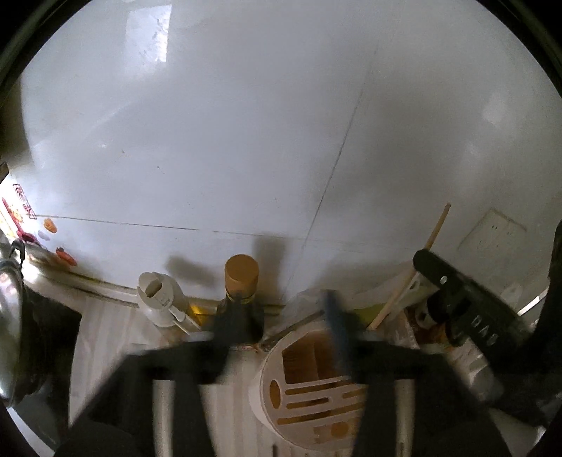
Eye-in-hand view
measured depth of the spot at pixel 219,93 (millimetres) ... 109
camera depth of the white pump dispenser seen at 156,295 (millimetres) ... 203
farther target (the gold cap seen at 242,272, the spot at pixel 133,117) ... gold cap seen at 242,272
foreground pick, the spot at pixel 451,203 vs the spot at pixel 383,327 ... spot at pixel 451,203
direct distance the spot at pixel 167,394–the gold cap seen at 242,272 (millimetres) ... 276
depth reading for the spot at pixel 167,394 (millimetres) ... 239
viewer distance to the spot at pixel 363,306 (millimetres) ... 289
